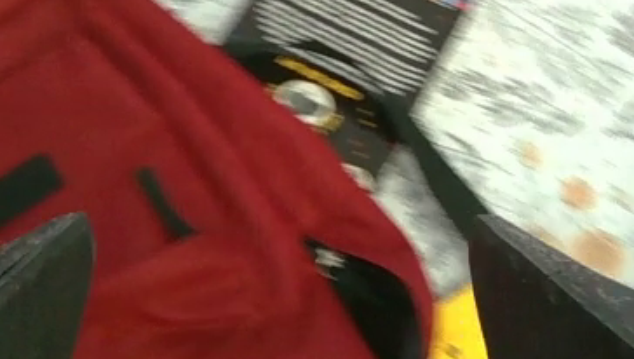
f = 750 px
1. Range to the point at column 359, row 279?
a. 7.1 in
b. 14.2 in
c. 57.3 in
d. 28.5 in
b
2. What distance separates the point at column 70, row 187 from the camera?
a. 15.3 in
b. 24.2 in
a
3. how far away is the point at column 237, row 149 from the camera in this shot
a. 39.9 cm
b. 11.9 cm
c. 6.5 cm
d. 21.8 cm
a
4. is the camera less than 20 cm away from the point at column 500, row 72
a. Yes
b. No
b
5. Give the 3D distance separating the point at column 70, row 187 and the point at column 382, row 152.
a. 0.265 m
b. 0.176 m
b
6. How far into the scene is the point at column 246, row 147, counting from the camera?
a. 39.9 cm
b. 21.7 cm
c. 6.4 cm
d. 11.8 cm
a
